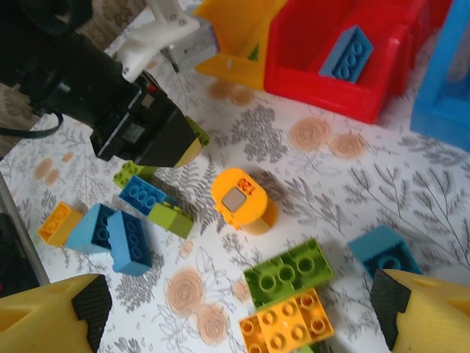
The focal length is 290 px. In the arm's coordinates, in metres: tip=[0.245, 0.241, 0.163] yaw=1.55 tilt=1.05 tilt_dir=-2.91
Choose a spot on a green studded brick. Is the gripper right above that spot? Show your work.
Green studded brick: at (289, 273)
Where the gripper would land: (314, 320)
Offset right in the picture ≈ -0.015 m
Offset up in the picture ≈ 0.034 m
Picture right, in the arm's axes = (cos(yaw), sin(yaw)) = (cos(1.55), sin(1.55)) = (0.021, 1.000)
Picture up, in the arm's axes = (-sin(yaw), cos(yaw)) = (-1.000, 0.021)
Move = offset right × picture right + offset up × picture up = -0.015 × (0.021, 1.000) + 0.034 × (-1.000, 0.021) = (-0.034, -0.014) m
Target = tip + move = (0.245, 0.241) + (-0.034, -0.014) = (0.211, 0.227) m
Distance to move = √((-0.034)² + (-0.014)²) = 0.037 m
Lined up (within 0.02 m)? 0.037 ≥ 0.02, so no
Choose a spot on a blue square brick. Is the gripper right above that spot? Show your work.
Blue square brick: at (382, 253)
Where the gripper would land: (314, 320)
Offset right in the picture ≈ 0.052 m
Offset up in the picture ≈ 0.038 m
Picture right, in the arm's axes = (cos(yaw), sin(yaw)) = (cos(1.55), sin(1.55)) = (0.021, 1.000)
Picture up, in the arm's axes = (-sin(yaw), cos(yaw)) = (-1.000, 0.021)
Move = offset right × picture right + offset up × picture up = 0.052 × (0.021, 1.000) + 0.038 × (-1.000, 0.021) = (-0.037, 0.053) m
Target = tip + move = (0.245, 0.241) + (-0.037, 0.053) = (0.208, 0.294) m
Distance to move = √((-0.037)² + 0.053²) = 0.065 m
Lined up (within 0.02 m)? 0.065 ≥ 0.02, so no
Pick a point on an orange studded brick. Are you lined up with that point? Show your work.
Orange studded brick: at (286, 329)
Where the gripper would land: (314, 320)
Offset right in the picture ≈ -0.020 m
Offset up in the picture ≈ -0.004 m
Picture right, in the arm's axes = (cos(yaw), sin(yaw)) = (cos(1.55), sin(1.55)) = (0.021, 1.000)
Picture up, in the arm's axes = (-sin(yaw), cos(yaw)) = (-1.000, 0.021)
Move = offset right × picture right + offset up × picture up = -0.020 × (0.021, 1.000) + (-0.004) × (-1.000, 0.021) = (0.004, -0.020) m
Target = tip + move = (0.245, 0.241) + (0.004, -0.020) = (0.249, 0.221) m
Distance to move = √(0.004² + (-0.020)²) = 0.02040 m
Lined up (within 0.02 m)? 0.02040 ≥ 0.02, so no
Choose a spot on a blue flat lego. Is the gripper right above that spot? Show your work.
Blue flat lego: at (346, 54)
Where the gripper would land: (314, 320)
Offset right in the picture ≈ 0.069 m
Offset up in the picture ≈ 0.229 m
Picture right, in the arm's axes = (cos(yaw), sin(yaw)) = (cos(1.55), sin(1.55)) = (0.021, 1.000)
Picture up, in the arm's axes = (-sin(yaw), cos(yaw)) = (-1.000, 0.021)
Move = offset right × picture right + offset up × picture up = 0.069 × (0.021, 1.000) + 0.229 × (-1.000, 0.021) = (-0.228, 0.074) m
Target = tip + move = (0.245, 0.241) + (-0.228, 0.074) = (0.017, 0.315) m
Distance to move = √((-0.228)² + 0.074²) = 0.240 m
Lined up (within 0.02 m)? 0.240 ≥ 0.02, so no
